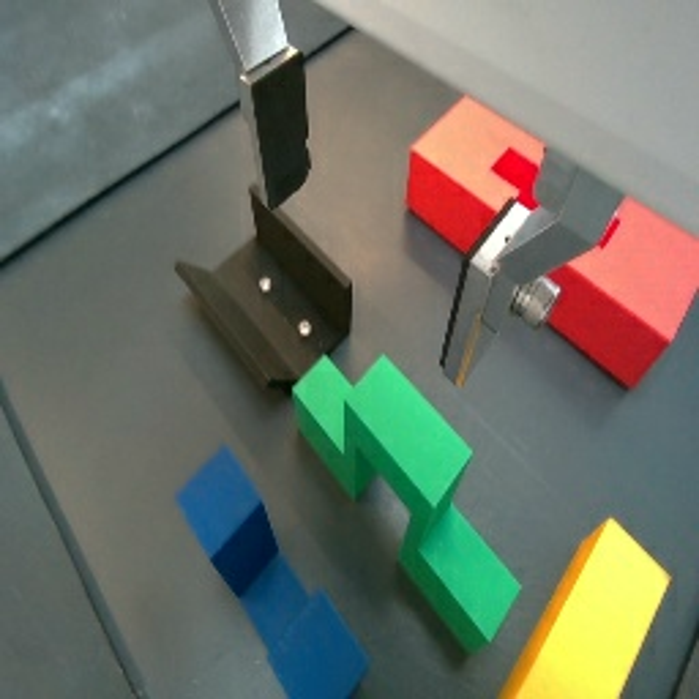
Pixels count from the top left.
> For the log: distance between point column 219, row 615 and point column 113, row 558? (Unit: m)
0.08 m or so.
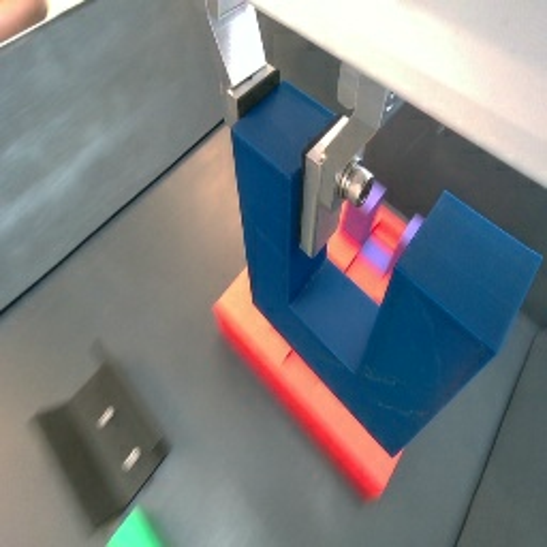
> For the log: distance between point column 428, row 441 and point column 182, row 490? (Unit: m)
0.28 m or so.
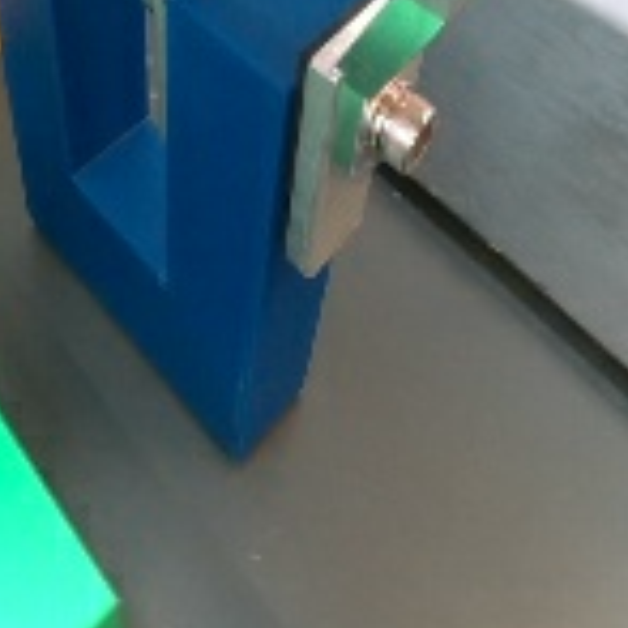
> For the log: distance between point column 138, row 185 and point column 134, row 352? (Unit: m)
0.04 m or so.
